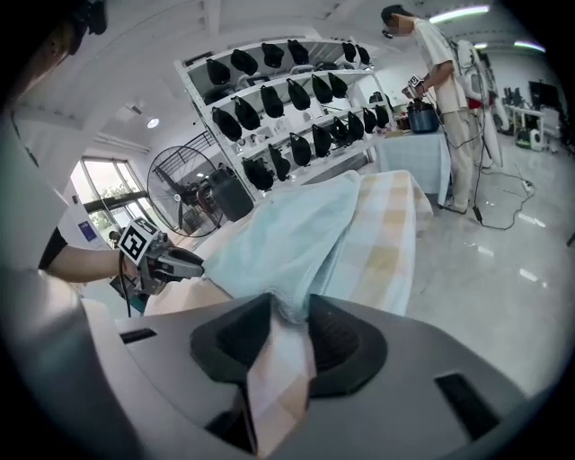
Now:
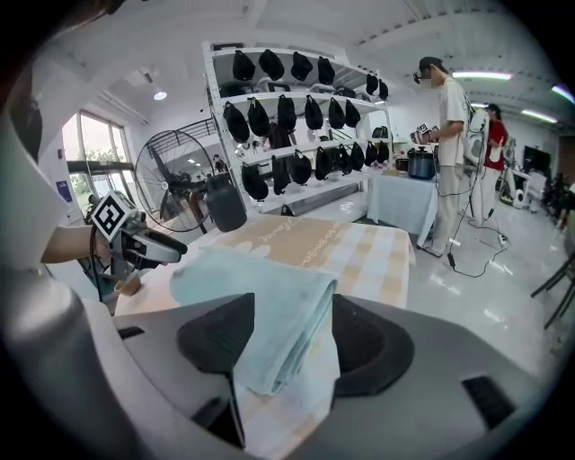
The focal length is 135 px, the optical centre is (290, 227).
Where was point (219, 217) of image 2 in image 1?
[228, 209]
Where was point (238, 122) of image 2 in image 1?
[228, 122]
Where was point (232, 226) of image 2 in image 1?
[241, 214]
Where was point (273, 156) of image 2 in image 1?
[270, 145]
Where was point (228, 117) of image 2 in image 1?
[218, 120]
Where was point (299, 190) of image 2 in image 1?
[304, 172]
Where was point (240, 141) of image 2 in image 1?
[234, 139]
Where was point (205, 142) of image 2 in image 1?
[208, 153]
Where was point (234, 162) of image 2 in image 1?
[235, 160]
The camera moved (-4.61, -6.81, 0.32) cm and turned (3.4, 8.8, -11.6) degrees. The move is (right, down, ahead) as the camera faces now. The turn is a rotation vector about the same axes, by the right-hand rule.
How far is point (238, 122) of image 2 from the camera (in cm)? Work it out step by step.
Same point in image 1: (228, 122)
Lens distortion: too large to triangulate
Depth by eye ≈ 66.1 cm
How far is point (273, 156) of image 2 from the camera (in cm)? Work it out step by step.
Same point in image 1: (270, 145)
Lens distortion: too large to triangulate
Depth by eye ≈ 87.5 cm
